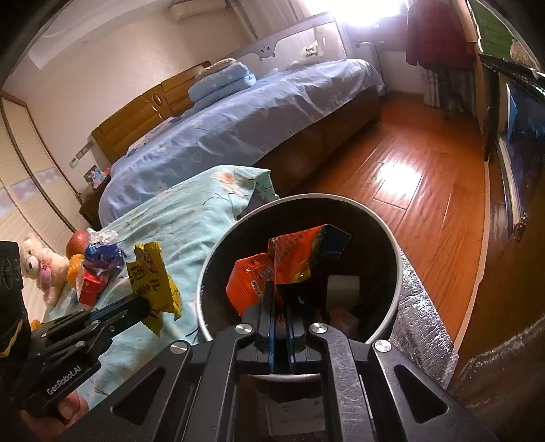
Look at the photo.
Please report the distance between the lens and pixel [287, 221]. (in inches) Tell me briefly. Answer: Looking through the camera, pixel [287, 221] is about 10.4 inches away.
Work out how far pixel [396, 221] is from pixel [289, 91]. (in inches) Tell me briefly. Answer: Pixel [396, 221] and pixel [289, 91] are 26.9 inches apart.
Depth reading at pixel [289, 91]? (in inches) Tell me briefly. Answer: From the lens, pixel [289, 91] is about 28.8 inches away.
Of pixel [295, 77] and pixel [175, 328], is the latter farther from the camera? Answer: no
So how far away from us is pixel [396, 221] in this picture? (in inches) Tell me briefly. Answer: Seen from the camera, pixel [396, 221] lies at a depth of 28.1 inches.
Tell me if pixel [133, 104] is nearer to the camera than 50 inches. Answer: no
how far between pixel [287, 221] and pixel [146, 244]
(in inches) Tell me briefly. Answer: Going straight from pixel [287, 221] to pixel [146, 244] covers 6.8 inches.
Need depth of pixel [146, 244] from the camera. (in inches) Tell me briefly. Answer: The depth of pixel [146, 244] is 5.3 inches.
